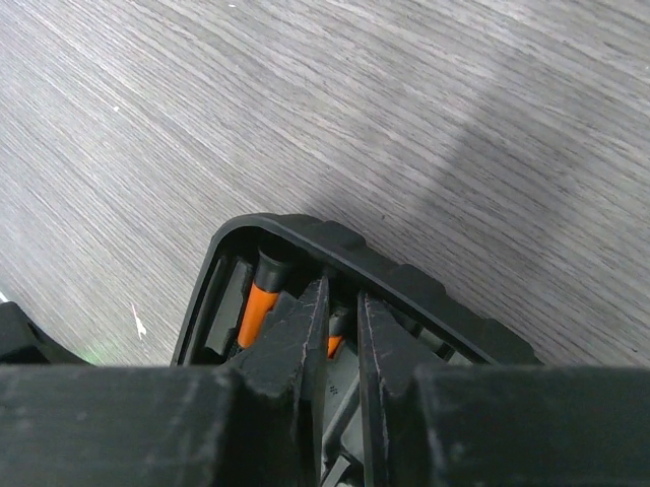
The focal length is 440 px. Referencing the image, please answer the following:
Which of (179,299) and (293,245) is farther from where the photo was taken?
(179,299)

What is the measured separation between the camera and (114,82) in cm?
22.6

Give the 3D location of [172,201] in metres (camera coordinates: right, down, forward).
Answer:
(-0.076, -0.021, 0.225)

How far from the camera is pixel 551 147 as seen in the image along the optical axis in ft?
0.398

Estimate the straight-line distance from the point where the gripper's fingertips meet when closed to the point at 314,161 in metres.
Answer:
0.054

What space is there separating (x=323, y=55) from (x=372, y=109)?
0.027m

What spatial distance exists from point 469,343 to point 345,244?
0.052m

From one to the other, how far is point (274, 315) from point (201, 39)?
11.8 cm

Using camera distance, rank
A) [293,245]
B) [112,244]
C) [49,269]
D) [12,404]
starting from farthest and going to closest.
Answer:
[49,269]
[112,244]
[293,245]
[12,404]

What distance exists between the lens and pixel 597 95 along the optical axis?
0.367ft

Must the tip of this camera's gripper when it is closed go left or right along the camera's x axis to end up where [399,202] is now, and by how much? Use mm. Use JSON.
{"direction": "right", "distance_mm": 20}

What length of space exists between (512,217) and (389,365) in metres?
0.077

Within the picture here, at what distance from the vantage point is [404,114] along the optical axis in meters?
0.144

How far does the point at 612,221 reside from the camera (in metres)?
0.117

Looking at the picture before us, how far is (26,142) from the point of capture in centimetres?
29.3

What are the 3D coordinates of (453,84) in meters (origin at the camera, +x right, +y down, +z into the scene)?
(0.040, -0.049, 0.133)

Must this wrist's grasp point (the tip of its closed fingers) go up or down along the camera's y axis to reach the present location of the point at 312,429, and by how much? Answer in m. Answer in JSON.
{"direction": "down", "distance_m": 0.020}

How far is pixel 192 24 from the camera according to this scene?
18.7cm

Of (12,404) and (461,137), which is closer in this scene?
(12,404)

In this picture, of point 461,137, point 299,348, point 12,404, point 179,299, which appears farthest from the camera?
point 179,299

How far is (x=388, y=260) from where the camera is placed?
152 mm

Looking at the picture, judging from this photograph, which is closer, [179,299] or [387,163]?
[387,163]

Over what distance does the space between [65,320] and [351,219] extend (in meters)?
0.269

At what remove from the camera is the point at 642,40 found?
0.104 m

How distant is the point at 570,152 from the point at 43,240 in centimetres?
33.3

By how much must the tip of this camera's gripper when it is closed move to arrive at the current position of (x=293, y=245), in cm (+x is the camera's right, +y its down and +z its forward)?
(-1.8, -1.7, 1.4)

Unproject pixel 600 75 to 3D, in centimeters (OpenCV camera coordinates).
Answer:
(7.3, -4.4, 11.0)
